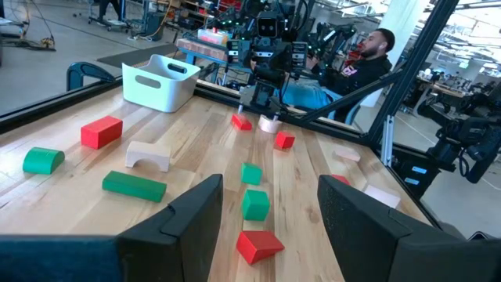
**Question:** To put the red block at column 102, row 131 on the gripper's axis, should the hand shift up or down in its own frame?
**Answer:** Down

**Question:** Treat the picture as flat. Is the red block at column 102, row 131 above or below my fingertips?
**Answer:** Above

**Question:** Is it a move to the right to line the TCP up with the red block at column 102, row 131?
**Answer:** No

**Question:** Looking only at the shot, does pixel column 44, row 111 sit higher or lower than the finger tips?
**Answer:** Higher

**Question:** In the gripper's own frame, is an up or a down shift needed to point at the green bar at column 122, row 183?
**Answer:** Down

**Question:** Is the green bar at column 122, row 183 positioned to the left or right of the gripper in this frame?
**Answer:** Left

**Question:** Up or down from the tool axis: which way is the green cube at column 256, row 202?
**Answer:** Down

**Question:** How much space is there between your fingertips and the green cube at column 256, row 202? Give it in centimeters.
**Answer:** 24.4 centimeters

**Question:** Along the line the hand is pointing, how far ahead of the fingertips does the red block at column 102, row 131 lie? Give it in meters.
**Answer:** 0.277 meters

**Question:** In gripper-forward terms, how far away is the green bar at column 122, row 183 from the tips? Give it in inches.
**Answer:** 7.5 inches

